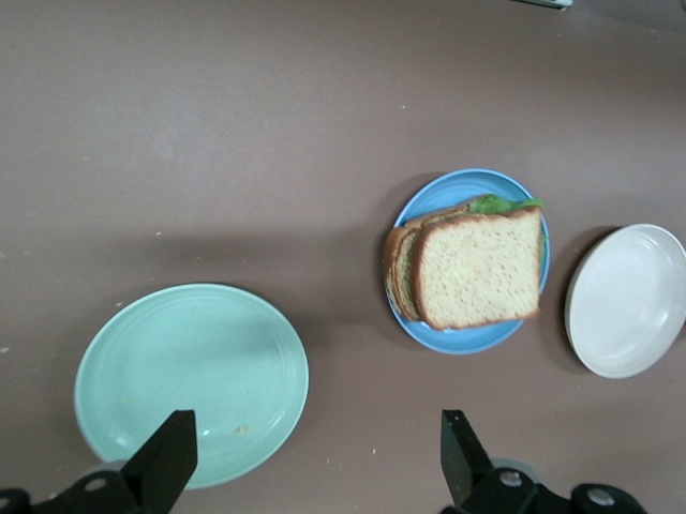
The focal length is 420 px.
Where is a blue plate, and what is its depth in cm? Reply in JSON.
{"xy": [453, 187], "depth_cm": 43.2}
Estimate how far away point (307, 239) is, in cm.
40.9
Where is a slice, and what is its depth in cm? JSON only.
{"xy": [477, 261], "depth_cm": 39.5}
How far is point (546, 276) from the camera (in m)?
0.484
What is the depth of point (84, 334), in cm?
36.5
